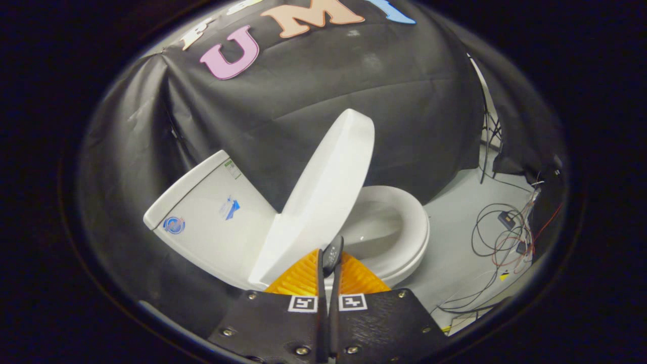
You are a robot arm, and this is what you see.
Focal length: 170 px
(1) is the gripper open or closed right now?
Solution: Closed, or nearly so
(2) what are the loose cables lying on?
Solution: The cables are on the pale floor.
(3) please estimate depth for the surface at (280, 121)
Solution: about 0.612 meters
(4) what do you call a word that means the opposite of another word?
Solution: An antonym
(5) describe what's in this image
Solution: A fisheye wrist view of a white toilet with its lid partly raised, in front of black sheeting with colorful letters above and loose cables on the floor to the right.
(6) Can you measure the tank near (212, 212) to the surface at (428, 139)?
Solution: about 0.822 meters
